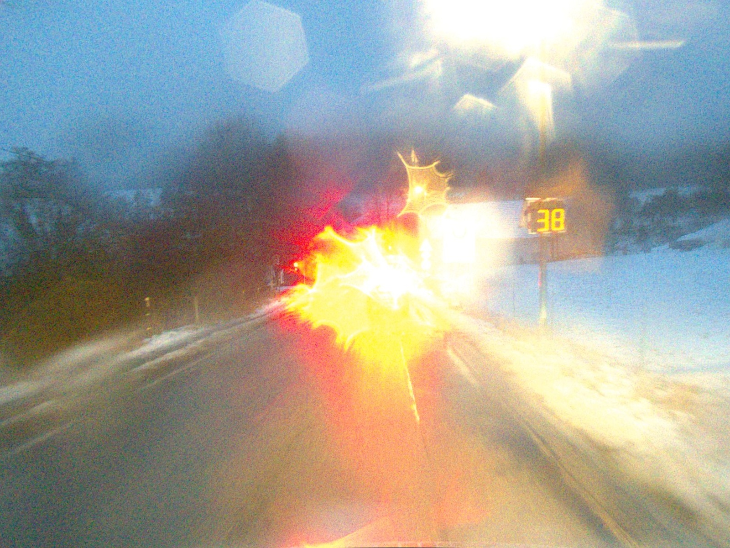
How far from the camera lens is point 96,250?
18104 millimetres

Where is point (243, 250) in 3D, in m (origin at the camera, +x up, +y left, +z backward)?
(0.92, 4.87, -29.82)

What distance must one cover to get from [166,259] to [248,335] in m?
7.53

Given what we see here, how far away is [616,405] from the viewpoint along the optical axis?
8.17 metres

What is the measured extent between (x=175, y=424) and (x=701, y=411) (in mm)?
5651

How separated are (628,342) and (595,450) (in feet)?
38.2

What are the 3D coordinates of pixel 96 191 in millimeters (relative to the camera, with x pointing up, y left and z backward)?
(1731, 5878, -16403)

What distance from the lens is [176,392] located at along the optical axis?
33.7 feet

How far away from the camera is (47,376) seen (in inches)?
562

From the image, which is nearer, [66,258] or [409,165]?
[66,258]

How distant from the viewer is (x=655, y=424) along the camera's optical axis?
285 inches

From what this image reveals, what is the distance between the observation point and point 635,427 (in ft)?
23.1

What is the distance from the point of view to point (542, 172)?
12.3 metres

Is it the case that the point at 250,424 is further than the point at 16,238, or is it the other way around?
the point at 16,238

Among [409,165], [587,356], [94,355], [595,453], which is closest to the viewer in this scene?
[595,453]

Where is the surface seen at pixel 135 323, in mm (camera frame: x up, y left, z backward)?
(-1361, 6706, -21873)

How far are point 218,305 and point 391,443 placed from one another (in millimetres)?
23129

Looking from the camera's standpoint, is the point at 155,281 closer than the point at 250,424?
No

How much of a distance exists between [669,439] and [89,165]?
13505 millimetres

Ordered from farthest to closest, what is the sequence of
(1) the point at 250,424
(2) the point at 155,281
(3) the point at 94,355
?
(2) the point at 155,281 → (3) the point at 94,355 → (1) the point at 250,424

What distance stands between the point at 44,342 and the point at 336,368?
22.6 feet

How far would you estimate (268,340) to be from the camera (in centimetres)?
1826

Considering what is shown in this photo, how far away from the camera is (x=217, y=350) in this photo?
57.7ft
